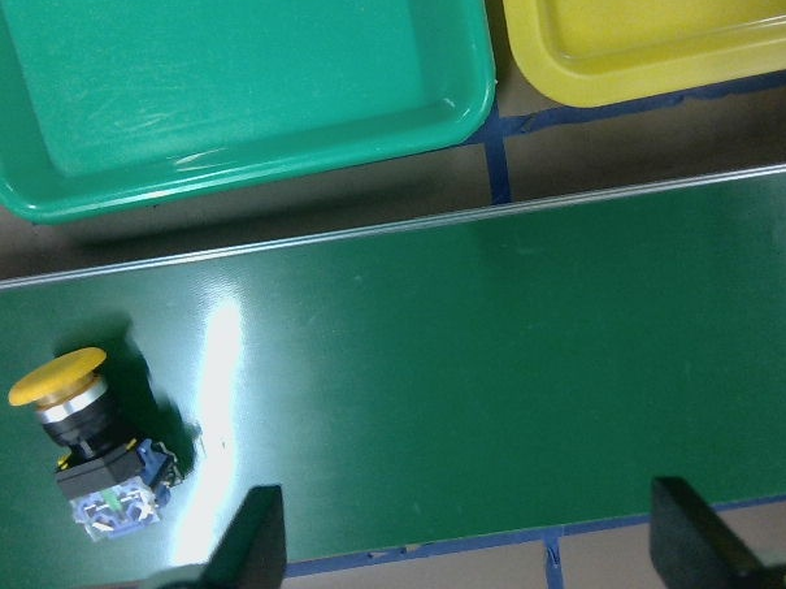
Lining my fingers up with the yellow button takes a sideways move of 158 mm left.
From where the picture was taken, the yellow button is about 244 mm away.
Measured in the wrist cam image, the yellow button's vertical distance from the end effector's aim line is 7 mm up.
